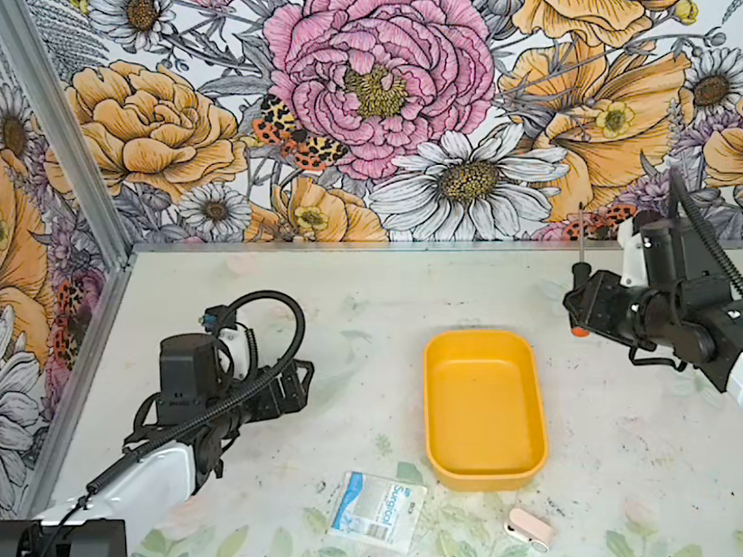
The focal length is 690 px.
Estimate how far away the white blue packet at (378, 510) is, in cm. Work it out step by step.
Edge pixels: (368, 542), (387, 478)
True size: about 8.7 cm
Size in pixels = sqrt((387 - 368)^2 + (542 - 478)^2) = 67 px
Depth = focal length * true size / size in pixels = 690 * 8.7 / 67 = 89.6 cm
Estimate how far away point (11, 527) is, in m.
0.465
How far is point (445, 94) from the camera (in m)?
1.048
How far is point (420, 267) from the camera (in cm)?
121.7
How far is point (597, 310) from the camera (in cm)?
73.6
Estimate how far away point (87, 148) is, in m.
1.111
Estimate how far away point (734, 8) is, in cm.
95.2
